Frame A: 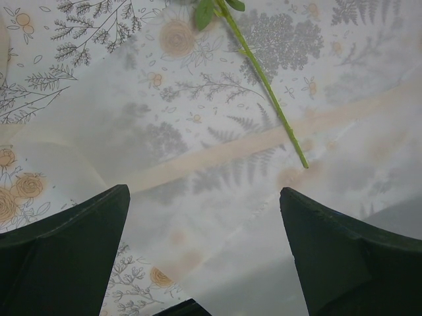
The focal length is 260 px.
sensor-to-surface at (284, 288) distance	40.4 cm
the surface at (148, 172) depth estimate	32.0 cm
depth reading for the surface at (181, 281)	36.2 cm
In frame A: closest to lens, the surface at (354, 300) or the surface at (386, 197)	the surface at (354, 300)
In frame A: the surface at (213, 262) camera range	36.7 cm
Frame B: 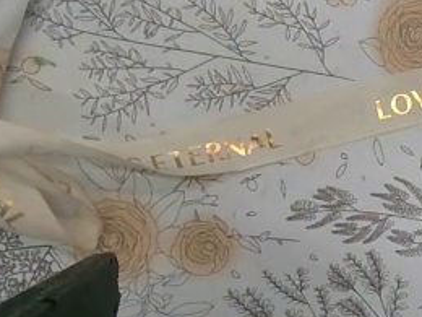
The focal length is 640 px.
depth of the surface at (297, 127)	29.6 cm
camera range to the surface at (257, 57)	29.7 cm
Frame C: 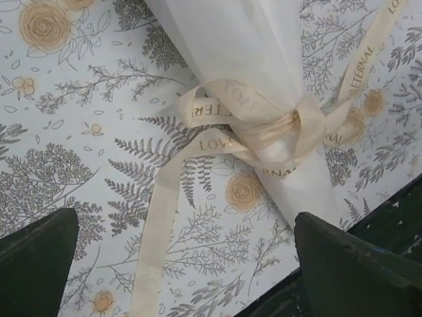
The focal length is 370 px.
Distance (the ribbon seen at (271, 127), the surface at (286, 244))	14.7 cm
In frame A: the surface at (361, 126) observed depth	37.5 cm
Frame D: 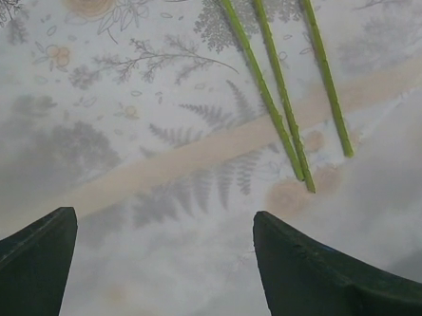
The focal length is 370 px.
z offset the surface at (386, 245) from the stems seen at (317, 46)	6.7 cm
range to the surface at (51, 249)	11.4 cm
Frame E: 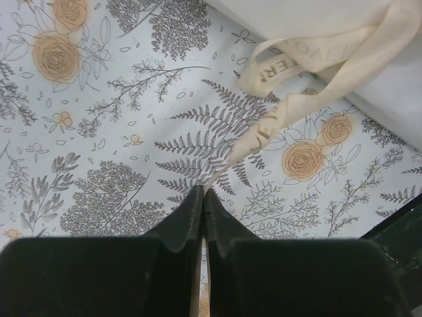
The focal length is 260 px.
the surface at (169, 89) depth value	22.5 cm
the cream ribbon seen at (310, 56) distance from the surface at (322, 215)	17.0 cm
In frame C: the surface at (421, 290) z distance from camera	7.3 cm
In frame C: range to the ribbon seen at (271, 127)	33.1 cm
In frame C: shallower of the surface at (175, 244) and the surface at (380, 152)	the surface at (175, 244)
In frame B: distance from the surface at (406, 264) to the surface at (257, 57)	12.0 cm
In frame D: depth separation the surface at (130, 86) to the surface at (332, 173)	6.5 cm
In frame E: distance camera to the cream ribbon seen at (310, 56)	15.8 cm
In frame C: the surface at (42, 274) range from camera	11.1 cm
